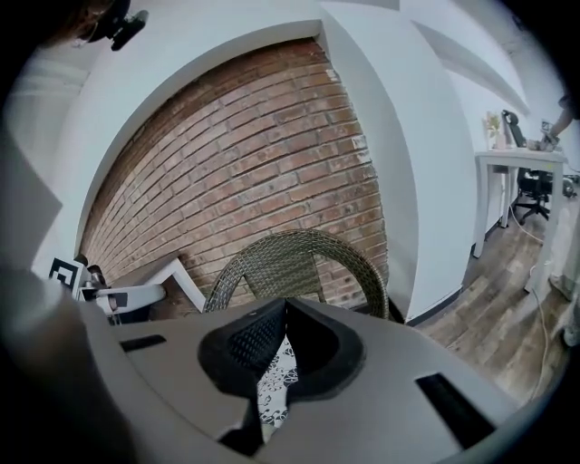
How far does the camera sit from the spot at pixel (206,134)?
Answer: 44 cm
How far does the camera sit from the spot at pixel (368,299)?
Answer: 33 cm
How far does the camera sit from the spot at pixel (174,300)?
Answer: 72 cm
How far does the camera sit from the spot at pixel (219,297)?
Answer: 42 cm
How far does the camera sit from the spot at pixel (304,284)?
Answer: 51 cm
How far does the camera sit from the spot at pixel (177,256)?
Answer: 56 cm
